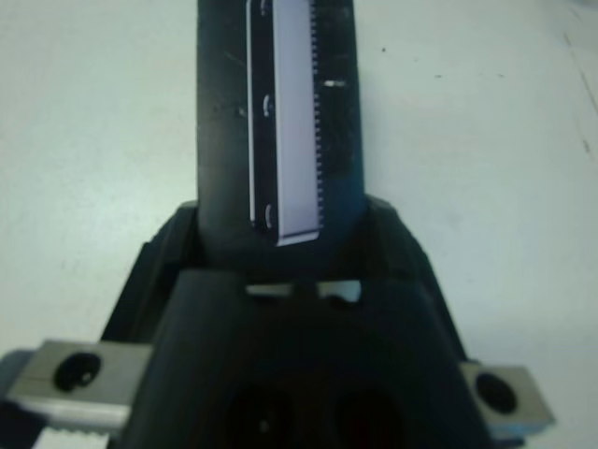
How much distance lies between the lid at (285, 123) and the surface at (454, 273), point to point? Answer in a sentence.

The actual distance between the lid at (285, 123) and the surface at (454, 273) is close to 9.8 cm.

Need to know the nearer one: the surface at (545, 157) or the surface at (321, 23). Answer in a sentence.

In this photo, of the surface at (545, 157) and the surface at (321, 23), the one closer to the camera is the surface at (321, 23).

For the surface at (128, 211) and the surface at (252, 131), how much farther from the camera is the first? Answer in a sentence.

Measured from the camera, the surface at (128, 211) sits behind the surface at (252, 131) by 3.0 cm.

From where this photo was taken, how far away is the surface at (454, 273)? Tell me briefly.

The camera depth at the surface at (454, 273) is 12.1 cm.

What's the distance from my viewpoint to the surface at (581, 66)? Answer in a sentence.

The surface at (581, 66) has a depth from the camera of 15.2 cm.

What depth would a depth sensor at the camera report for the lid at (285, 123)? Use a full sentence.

The camera's distance to the lid at (285, 123) comes out to 9.0 cm.

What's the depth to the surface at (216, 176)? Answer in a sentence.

The z-distance from the camera to the surface at (216, 176) is 9.2 cm.

